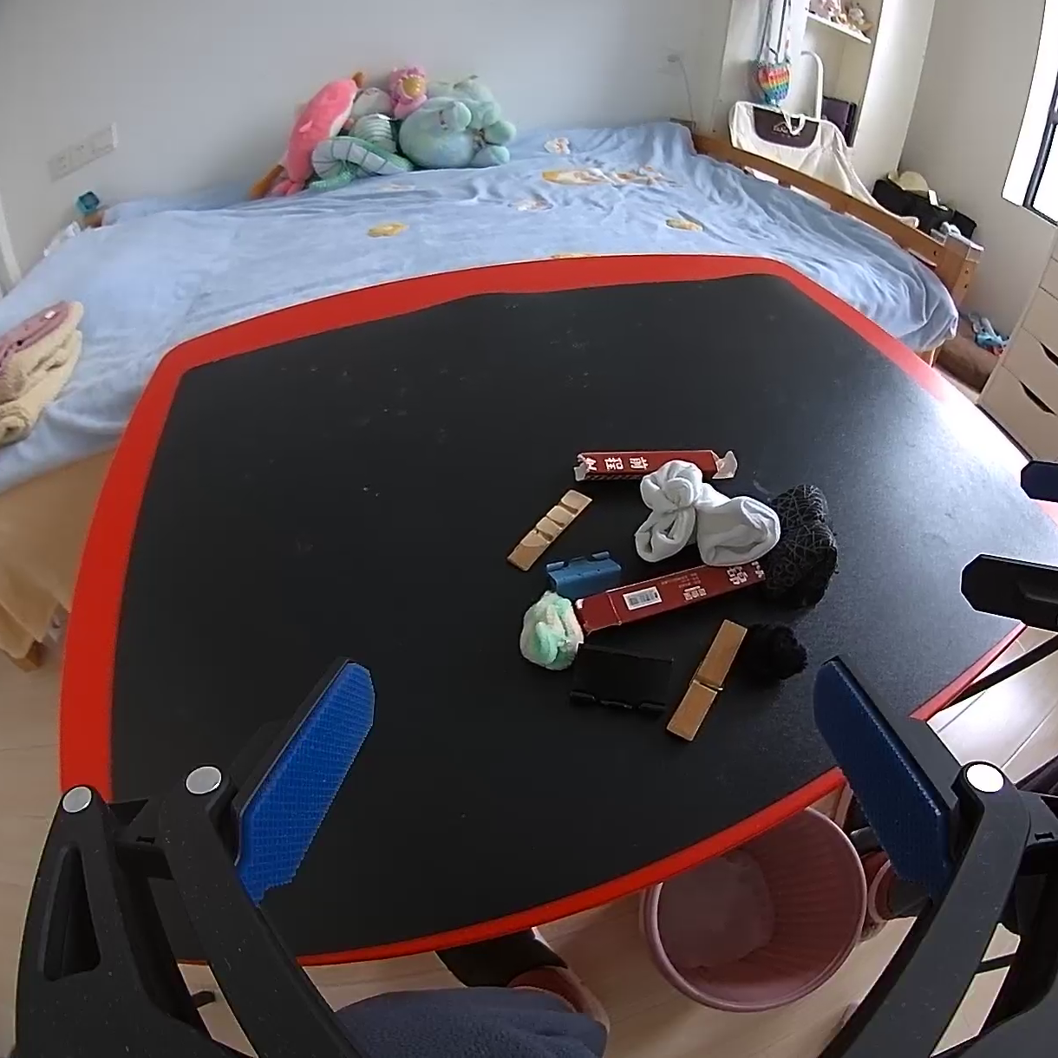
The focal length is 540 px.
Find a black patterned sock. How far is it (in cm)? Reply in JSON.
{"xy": [800, 541], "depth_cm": 24.3}
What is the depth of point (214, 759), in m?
0.174
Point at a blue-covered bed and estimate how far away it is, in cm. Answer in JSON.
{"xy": [432, 225], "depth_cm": 77.9}
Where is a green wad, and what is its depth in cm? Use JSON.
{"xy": [549, 630], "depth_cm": 21.8}
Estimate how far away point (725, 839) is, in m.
0.179
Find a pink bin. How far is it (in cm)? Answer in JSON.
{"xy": [748, 920], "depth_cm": 47.7}
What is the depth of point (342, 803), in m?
0.175
